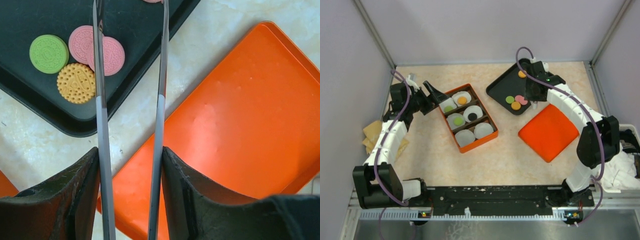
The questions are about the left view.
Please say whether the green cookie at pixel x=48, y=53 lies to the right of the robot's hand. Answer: Nope.
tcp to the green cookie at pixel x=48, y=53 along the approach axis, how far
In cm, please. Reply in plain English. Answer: In the pointing direction, the distance still to close between the jaws and the green cookie at pixel x=48, y=53 is 15 cm.
